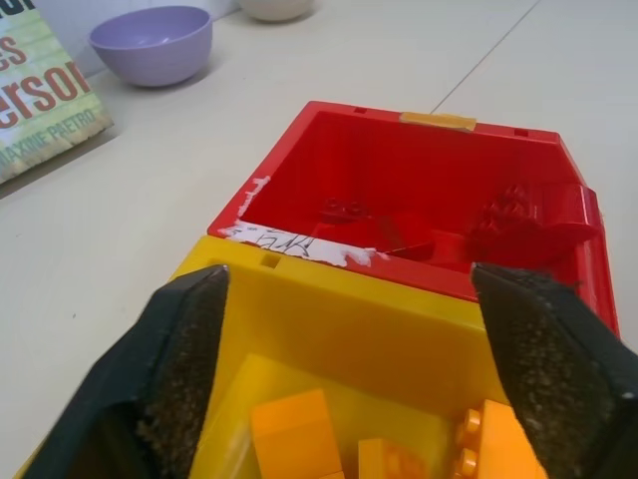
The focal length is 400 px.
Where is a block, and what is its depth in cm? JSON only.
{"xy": [293, 434], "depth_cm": 14.4}
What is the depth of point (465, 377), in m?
0.139
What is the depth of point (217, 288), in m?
0.092
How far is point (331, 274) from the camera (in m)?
0.137
